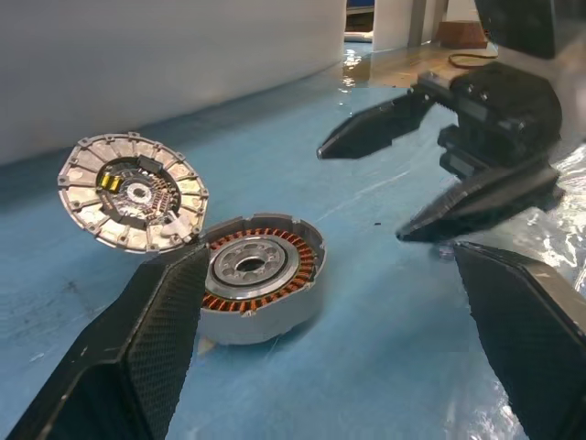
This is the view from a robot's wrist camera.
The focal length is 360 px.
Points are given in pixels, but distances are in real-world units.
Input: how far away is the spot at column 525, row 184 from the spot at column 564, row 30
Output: Somewhere around 67 millimetres.
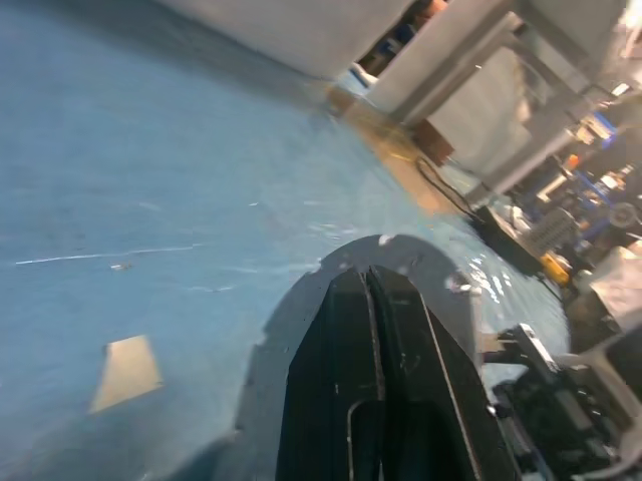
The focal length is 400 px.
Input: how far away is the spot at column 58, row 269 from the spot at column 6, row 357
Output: Somewhere around 44 millimetres.
